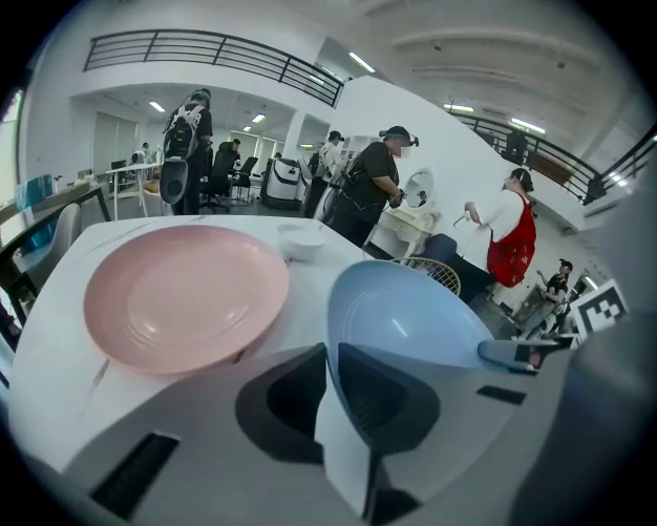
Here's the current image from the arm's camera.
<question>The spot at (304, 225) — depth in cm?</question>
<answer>51.2</answer>
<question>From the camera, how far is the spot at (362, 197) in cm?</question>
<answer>118.7</answer>
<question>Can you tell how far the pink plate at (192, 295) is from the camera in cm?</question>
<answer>16.1</answer>
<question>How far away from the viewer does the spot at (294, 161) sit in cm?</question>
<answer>294.4</answer>
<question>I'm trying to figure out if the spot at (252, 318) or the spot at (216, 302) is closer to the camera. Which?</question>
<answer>spot at (252, 318)</answer>
